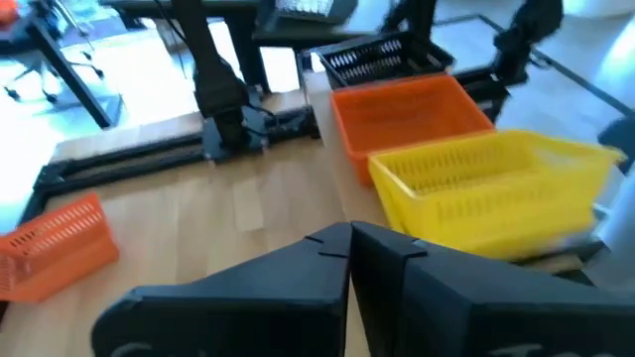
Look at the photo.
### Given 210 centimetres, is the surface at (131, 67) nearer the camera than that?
nope

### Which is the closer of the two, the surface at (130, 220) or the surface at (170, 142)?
the surface at (130, 220)

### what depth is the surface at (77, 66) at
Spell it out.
two hundred sixty-five centimetres

